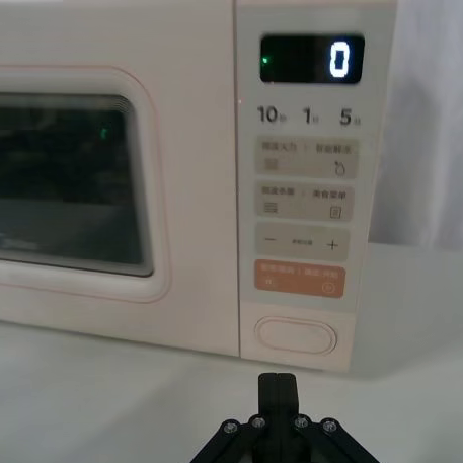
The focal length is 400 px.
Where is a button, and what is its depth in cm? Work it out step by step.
Location: (296, 335)
Opposite edges: (254, 330), (337, 340)
Apparent size = √((337 - 254)² + (340 - 330)²) = 84 px
Actual size ≈ 5.8 cm
Distance = focal length · actual size / apparent size = 400 · 5.8 / 84 = 27.6 cm
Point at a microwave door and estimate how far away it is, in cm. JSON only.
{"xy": [85, 183], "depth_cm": 26.9}
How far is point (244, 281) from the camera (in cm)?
26.9
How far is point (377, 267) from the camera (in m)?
0.45
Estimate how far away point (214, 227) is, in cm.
25.6
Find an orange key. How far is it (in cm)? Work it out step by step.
Location: (300, 279)
Opposite edges: (255, 274), (344, 282)
Apparent size = √((344 - 255)² + (282 - 274)²) = 89 px
Actual size ≈ 5.8 cm
Distance = focal length · actual size / apparent size = 400 · 5.8 / 89 = 26.1 cm
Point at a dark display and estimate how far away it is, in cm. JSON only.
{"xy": [311, 59], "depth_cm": 20.3}
